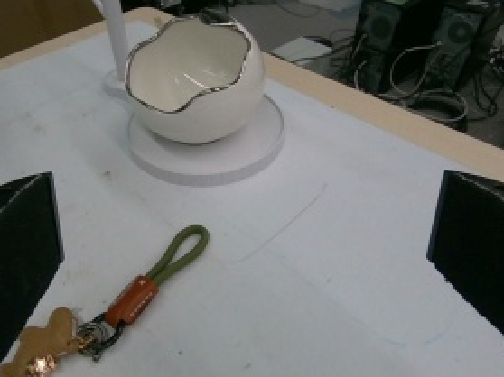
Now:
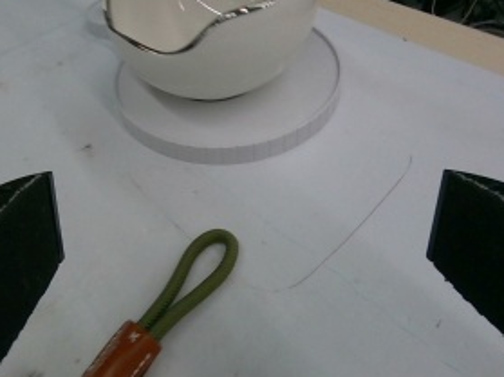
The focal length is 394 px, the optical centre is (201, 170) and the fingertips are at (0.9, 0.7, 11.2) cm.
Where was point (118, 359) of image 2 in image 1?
[131, 296]
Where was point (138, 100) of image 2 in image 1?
[143, 142]
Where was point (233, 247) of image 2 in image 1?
[205, 236]
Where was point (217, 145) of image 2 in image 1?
[197, 173]
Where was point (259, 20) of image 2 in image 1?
[226, 94]
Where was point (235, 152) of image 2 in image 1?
[209, 178]
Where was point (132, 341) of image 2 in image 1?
[141, 285]
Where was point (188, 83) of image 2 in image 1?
[179, 132]
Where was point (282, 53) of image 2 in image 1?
[243, 114]
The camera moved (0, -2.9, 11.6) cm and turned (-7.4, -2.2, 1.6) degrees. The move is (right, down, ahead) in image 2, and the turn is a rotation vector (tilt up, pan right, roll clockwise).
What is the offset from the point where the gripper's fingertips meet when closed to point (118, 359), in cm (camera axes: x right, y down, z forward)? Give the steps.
Match in image 1: (131, 296)
Lens distortion: small
Without the rotation = (131, 296) rotated by (7.4, 2.2, -1.6) degrees = (151, 243)
Parallax in y = 243 - 359 = -116 px
Pixels from centre = 243 - 170 = 73 px
Depth = (focal length * move down - pixels from centre * move ahead) / parallax = (394 * (-2.9) - 73 * 11.6) / (-116) = (-1142.6 - 846.8) / (-116) = -1989.4 / (-116) = 17.2 cm
Right of the camera = (x - centre x) * depth / focal length = (118 - 201) * 17.2 / 394 = -3.6 cm
Down from the camera = (y - centre y) * depth / focal length = (359 - 170) * 17.2 / 394 = 8.3 cm
Offset = (right, down, depth) - fingertips = (-3.6, 8.3, 17.2) - (0.9, 0.7, 11.2) = (-4.5, 7.6, 6.0) cm
Would closing now pinch that exact spot? no
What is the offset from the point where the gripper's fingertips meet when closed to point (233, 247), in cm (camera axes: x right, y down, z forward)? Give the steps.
Match in image 1: (205, 236)
Lens distortion: small
Without the rotation = (205, 236) rotated by (7.4, 2.2, -1.6) degrees = (221, 184)
Parallax in y = 184 - 247 = -63 px
Pixels from centre = 184 - 170 = 14 px
Depth = (focal length * move down - pixels from centre * move ahead) / parallax = (394 * (-2.9) - 14 * 11.6) / (-63) = (-1142.6 - 162.4) / (-63) = -1305 / (-63) = 20.7 cm
Right of the camera = (x - centre x) * depth / focal length = (233 - 201) * 20.7 / 394 = 1.7 cm
Down from the camera = (y - centre y) * depth / focal length = (247 - 170) * 20.7 / 394 = 4.0 cm
Offset = (right, down, depth) - fingertips = (1.7, 4.0, 20.7) - (0.9, 0.7, 11.2) = (0.8, 3.3, 9.5) cm
Would closing now pinch that exact spot? no
